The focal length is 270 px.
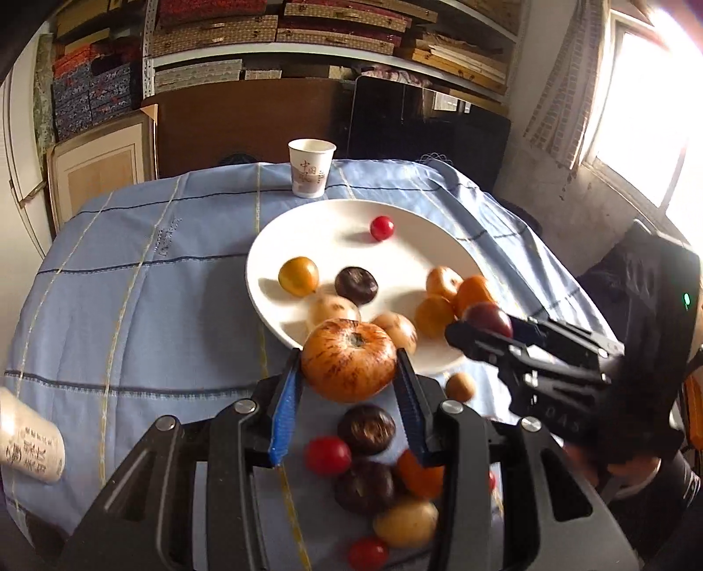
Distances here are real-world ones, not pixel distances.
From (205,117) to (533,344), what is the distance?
1258 millimetres

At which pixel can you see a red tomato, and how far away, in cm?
(327, 456), 14.4 cm

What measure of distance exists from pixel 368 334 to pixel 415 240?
0.261 meters

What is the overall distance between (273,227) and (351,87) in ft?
3.506

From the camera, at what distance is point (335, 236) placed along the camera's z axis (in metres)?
0.334

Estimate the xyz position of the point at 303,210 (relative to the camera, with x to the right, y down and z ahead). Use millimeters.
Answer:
(-54, -98, 321)

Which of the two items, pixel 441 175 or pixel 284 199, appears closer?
pixel 284 199

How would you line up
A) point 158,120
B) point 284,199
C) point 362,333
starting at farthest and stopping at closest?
1. point 158,120
2. point 284,199
3. point 362,333

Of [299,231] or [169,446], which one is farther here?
[299,231]

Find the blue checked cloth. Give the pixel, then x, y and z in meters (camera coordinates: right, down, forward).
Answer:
(132,308), at (-0.227, 0.020, 0.218)

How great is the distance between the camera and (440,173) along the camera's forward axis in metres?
0.583

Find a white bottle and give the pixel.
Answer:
(31,439)

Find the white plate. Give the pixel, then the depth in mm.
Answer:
(308, 224), 321 mm

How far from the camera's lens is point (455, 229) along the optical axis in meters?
0.416

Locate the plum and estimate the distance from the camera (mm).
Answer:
(490, 317), 157 mm

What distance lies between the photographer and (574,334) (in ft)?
0.476

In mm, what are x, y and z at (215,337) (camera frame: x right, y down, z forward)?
(-118, 43, 220)

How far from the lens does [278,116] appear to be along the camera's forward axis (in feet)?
3.155

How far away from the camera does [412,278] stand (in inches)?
12.17

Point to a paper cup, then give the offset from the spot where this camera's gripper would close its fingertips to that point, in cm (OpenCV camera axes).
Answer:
(311, 167), offset (-5.4, -21.6, 24.1)

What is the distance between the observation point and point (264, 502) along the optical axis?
0.447 ft

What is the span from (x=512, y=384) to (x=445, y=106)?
1.373 m

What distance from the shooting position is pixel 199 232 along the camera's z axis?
1.041 ft
